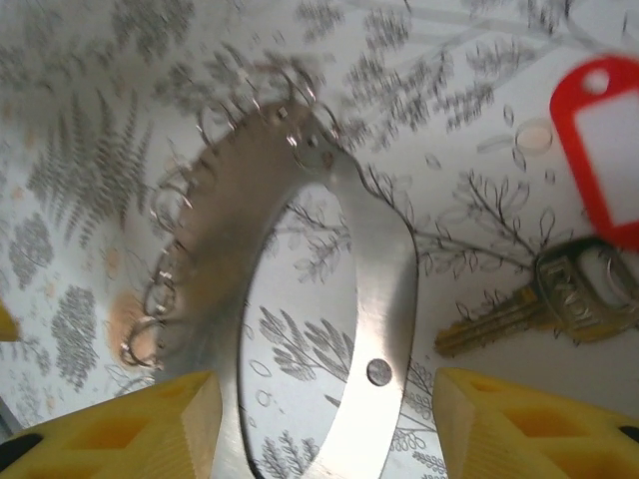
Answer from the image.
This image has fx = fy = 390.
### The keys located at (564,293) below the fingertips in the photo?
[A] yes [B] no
B

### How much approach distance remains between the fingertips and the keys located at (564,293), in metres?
0.013 metres.

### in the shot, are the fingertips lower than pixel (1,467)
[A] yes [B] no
B

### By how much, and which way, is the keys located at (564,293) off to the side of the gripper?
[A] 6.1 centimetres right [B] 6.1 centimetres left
A

